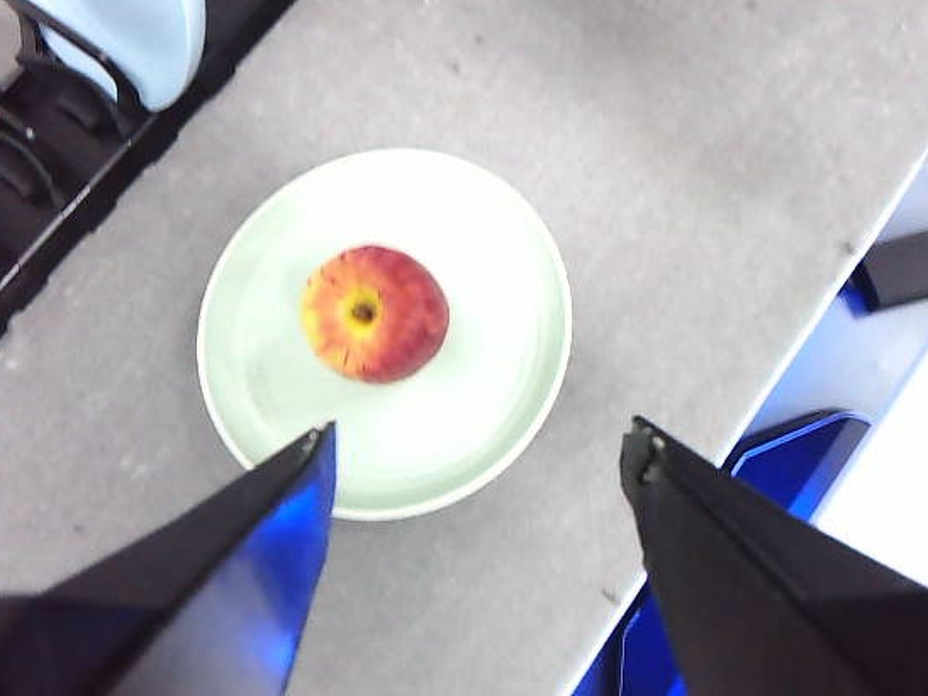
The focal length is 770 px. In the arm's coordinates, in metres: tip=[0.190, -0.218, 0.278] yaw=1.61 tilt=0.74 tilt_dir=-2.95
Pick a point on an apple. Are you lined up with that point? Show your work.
Apple: pixel (377, 314)
Where the gripper would land, going straight down: (563, 541)
Error right in the image ≈ -0.083 m
Error up in the image ≈ 0.103 m
Image right, in the arm's axes = (cos(yaw), sin(yaw)) = (cos(1.61), sin(1.61)) = (-0.039, 0.999)
Image up, in the arm's axes = (-sin(yaw), cos(yaw)) = (-0.999, -0.039)
Move = error right * image right + error up * image up = -0.083 * (-0.039, 0.999) + 0.103 * (-0.999, -0.039) = (-0.100, -0.087) m
Target = tip + move = (0.190, -0.218) + (-0.100, -0.087) = (0.090, -0.305) m
Distance to move = sqrt((-0.100)^2 + (-0.087)^2) = 0.133 m
Lined up (within 0.02 m)? 0.133 >= 0.02, so no
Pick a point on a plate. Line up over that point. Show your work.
Plate: pixel (487, 391)
Where the gripper would land, going straight down: (563, 541)
Error right in the image ≈ -0.037 m
Error up in the image ≈ 0.077 m
Image right, in the arm's axes = (cos(yaw), sin(yaw)) = (cos(1.61), sin(1.61)) = (-0.039, 0.999)
Image up, in the arm's axes = (-sin(yaw), cos(yaw)) = (-0.999, -0.039)
Move = error right * image right + error up * image up = -0.037 * (-0.039, 0.999) + 0.077 * (-0.999, -0.039) = (-0.075, -0.040) m
Target = tip + move = (0.190, -0.218) + (-0.075, -0.040) = (0.115, -0.258) m
Distance to move = sqrt((-0.075)^2 + (-0.040)^2) = 0.085 m
Lined up before the move (within 0.02 m)? 0.085 >= 0.02, so no
